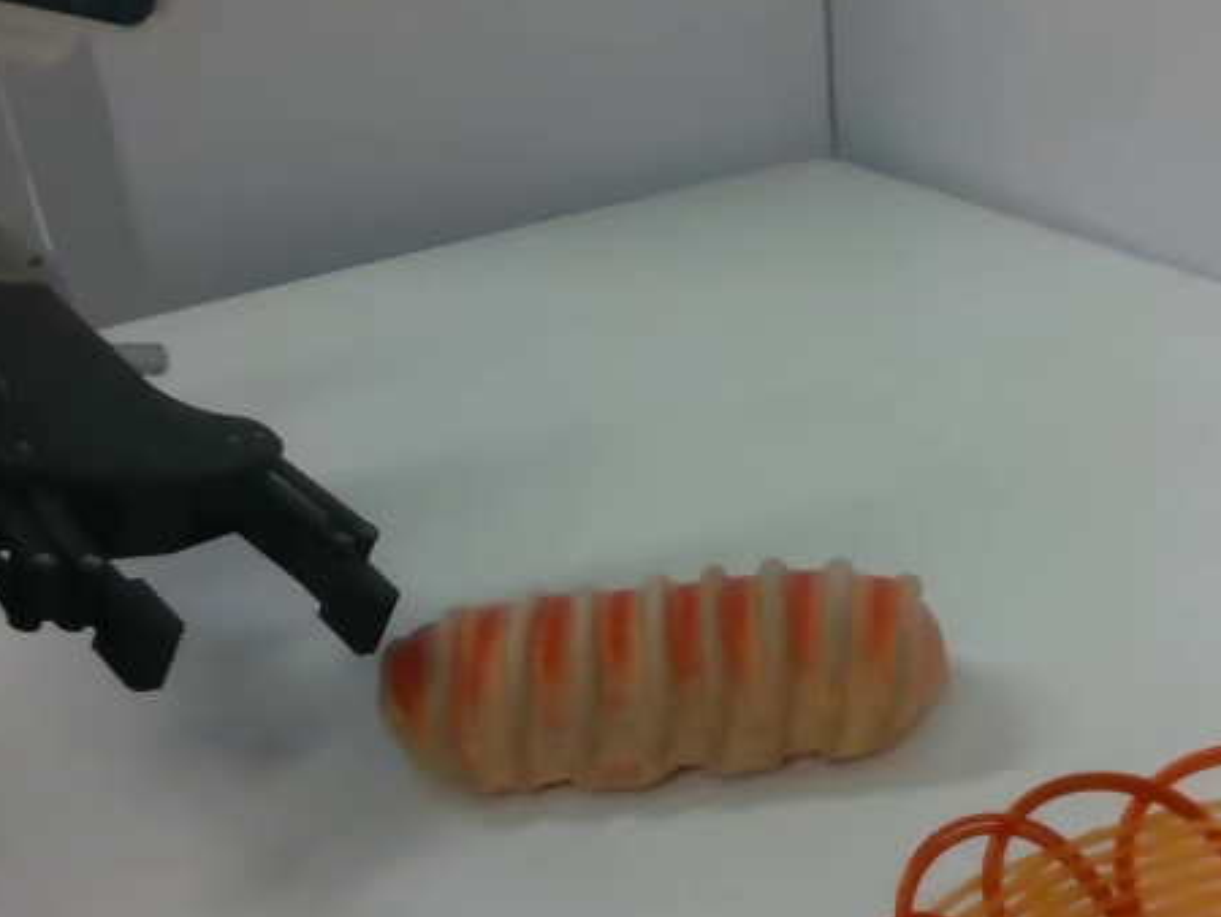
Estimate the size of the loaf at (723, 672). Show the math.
Physical span ≈ 14.9 cm
Endpoints: (390, 719), (944, 642)
Apparent span = √((944 - 390)² + (719 - 642)²) = 559 px
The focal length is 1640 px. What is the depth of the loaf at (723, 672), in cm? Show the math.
Depth = focal length × physical span / apparent span = 1640 × 14.9 / 559 = 43.7 cm
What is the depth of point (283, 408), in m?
0.757
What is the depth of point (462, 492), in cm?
64.0
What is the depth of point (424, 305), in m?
0.875
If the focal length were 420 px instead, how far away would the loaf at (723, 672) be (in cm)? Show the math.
Depth = focal length × physical span / apparent span = 420 × 14.9 / 559 = 11.2 cm
